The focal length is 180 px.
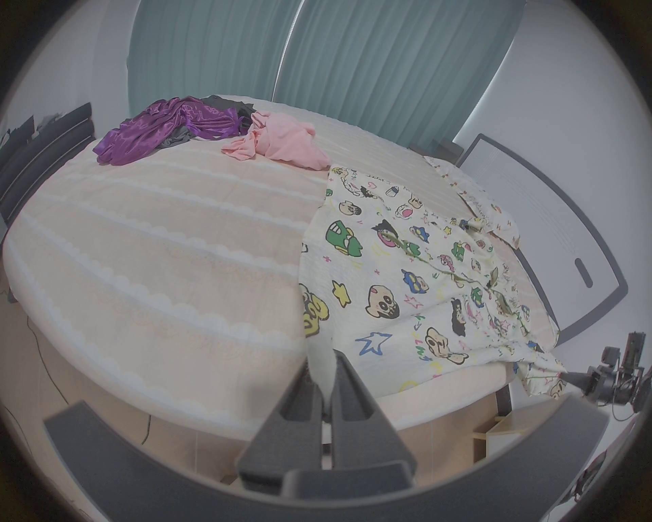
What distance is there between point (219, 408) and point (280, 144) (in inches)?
16.63

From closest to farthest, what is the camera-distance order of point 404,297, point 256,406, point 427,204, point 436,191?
point 256,406, point 404,297, point 427,204, point 436,191

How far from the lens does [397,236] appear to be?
266 mm

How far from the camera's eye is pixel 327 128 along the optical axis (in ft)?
2.302

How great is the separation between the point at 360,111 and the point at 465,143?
3.142 feet

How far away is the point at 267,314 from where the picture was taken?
0.153 m

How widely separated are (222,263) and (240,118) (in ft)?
1.437

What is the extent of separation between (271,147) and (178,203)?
22.1cm

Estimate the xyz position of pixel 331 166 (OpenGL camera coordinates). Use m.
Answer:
(0.017, 0.225, -0.389)

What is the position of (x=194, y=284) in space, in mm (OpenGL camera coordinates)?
(-125, -23, -144)

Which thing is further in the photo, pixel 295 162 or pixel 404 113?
pixel 404 113

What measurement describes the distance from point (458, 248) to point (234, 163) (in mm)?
508

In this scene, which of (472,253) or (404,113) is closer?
(472,253)

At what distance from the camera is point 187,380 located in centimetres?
9.9

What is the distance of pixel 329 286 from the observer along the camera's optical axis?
6.77 inches

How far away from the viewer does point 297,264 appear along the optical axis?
0.197 m

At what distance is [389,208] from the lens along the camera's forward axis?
34.6 centimetres

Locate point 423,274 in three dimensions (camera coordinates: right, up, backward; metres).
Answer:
(0.142, -0.020, -0.232)

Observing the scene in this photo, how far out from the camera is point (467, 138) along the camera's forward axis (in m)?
1.056

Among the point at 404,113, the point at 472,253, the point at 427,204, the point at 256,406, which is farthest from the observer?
the point at 404,113

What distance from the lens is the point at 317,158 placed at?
340 millimetres

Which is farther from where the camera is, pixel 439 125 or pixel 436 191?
pixel 439 125

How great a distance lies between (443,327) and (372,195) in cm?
27.7
